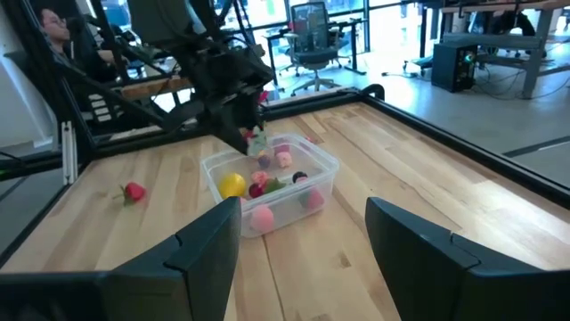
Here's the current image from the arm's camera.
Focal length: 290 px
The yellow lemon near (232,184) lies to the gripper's left.
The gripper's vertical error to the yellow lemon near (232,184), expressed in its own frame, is 5.1 inches down.
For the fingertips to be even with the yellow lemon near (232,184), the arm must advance 11.9 inches.
